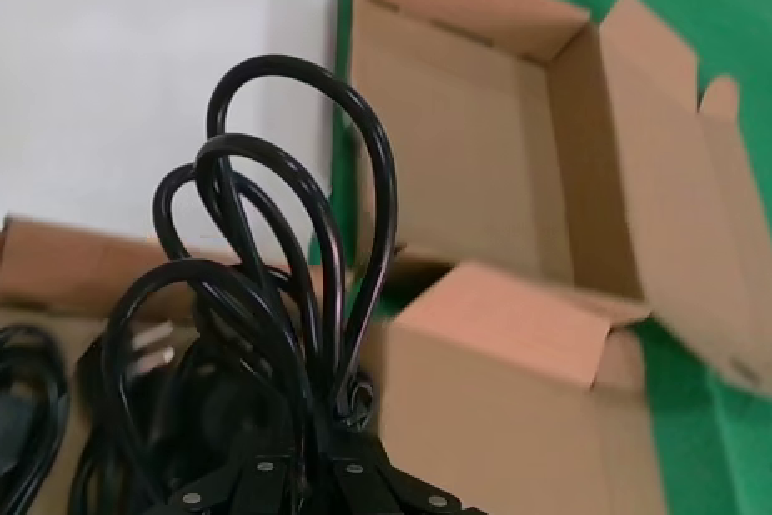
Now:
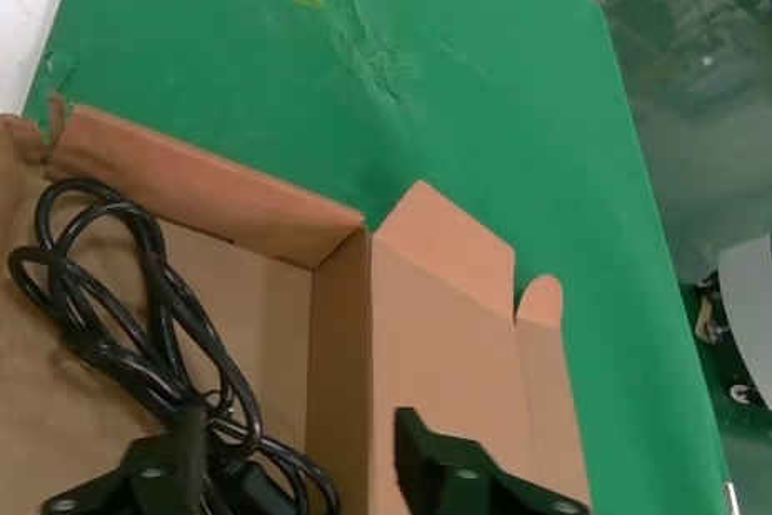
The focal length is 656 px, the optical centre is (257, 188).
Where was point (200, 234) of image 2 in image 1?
[469, 38]
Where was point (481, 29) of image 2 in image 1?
out of view
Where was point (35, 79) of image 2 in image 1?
out of view
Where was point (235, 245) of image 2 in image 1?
[493, 47]
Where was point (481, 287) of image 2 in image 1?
[673, 80]
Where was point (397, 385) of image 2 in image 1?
[629, 125]
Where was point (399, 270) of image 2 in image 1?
[618, 55]
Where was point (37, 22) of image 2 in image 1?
out of view
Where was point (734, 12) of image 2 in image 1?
out of view
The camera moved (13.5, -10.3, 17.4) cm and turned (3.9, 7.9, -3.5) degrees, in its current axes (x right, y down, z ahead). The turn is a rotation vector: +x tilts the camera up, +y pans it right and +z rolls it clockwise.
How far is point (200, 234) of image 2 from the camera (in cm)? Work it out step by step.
In image 1: (469, 38)
Lens distortion: small
With the camera's turn undone = (469, 38) rotated by (-3.9, -7.9, 3.5) degrees = (378, 99)
Disparity in x = 378 - 200 = 178 px
Pixels from centre = 378 - 257 = 121 px
Depth = (focal length × move right - pixels from centre × move ahead) / disparity = (656 × 13.5 - 121 × 17.4) / 178 = (8856 - 2105.4) / 178 = 6750.6 / 178 = 37.9 cm
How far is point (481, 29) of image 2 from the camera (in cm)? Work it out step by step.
In image 1: out of view, so can't triangulate
Depth ≈ 63.4 cm
